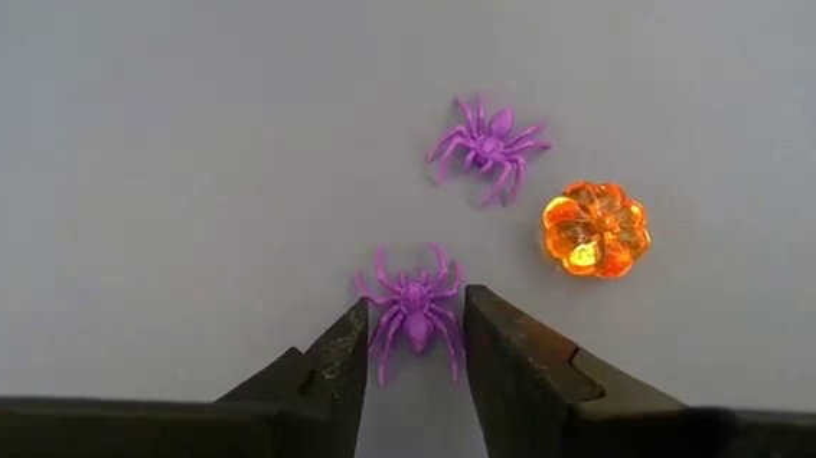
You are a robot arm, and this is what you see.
<question>Cropping steadily from the left border, which object starts losing pixels first: the orange pumpkin or the purple spider?</question>
<answer>the purple spider</answer>
<question>If we want the purple spider and the orange pumpkin less likely to touch, which way should the orange pumpkin be nudged sideways in the picture, left or right?</question>
<answer>right</answer>
